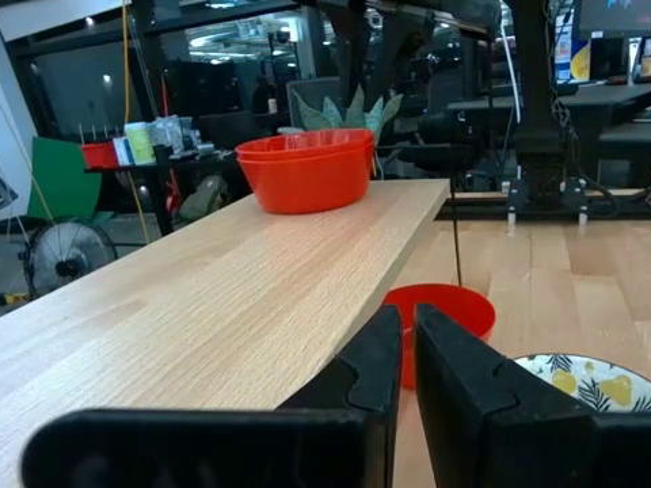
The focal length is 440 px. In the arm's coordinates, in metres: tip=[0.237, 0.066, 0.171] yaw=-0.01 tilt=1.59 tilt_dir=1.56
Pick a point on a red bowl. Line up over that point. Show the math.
Red bowl: at (304, 185)
Going straight down, the gripper lands at: (417, 463)
Error right in the picture ≈ -0.063 m
Error up in the picture ≈ 0.256 m
Picture right, in the arm's axes = (cos(yaw), sin(yaw)) = (cos(-0.01), sin(-0.01)) = (1.000, -0.010)
Picture up, in the arm's axes = (-sin(yaw), cos(yaw)) = (0.010, 1.000)
Move = error right * picture right + error up * picture up = -0.063 * (1.000, -0.010) + 0.256 * (0.010, 1.000) = (-0.060, 0.257) m
New position = tip + move = (0.237, 0.066) + (-0.060, 0.257) = (0.177, 0.323) m
Length of the move = sqrt((-0.060)^2 + 0.257^2) = 0.264 m
Lined up to begin with (within 0.02 m)? 0.264 >= 0.02, so no
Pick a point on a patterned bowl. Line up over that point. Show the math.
Patterned bowl: at (609, 387)
Going straight down, the gripper lands at: (417, 463)
Error right in the picture ≈ 0.137 m
Error up in the picture ≈ 0.145 m
Picture right, in the arm's axes = (cos(yaw), sin(yaw)) = (cos(-0.01), sin(-0.01)) = (1.000, -0.010)
Picture up, in the arm's axes = (-sin(yaw), cos(yaw)) = (0.010, 1.000)
Move = error right * picture right + error up * picture up = 0.137 * (1.000, -0.010) + 0.145 * (0.010, 1.000) = (0.138, 0.144) m
New position = tip + move = (0.237, 0.066) + (0.138, 0.144) = (0.375, 0.210) m
Length of the move = sqrt(0.138^2 + 0.144^2) = 0.199 m
Lined up to begin with (within 0.02 m)? 0.199 >= 0.02, so no
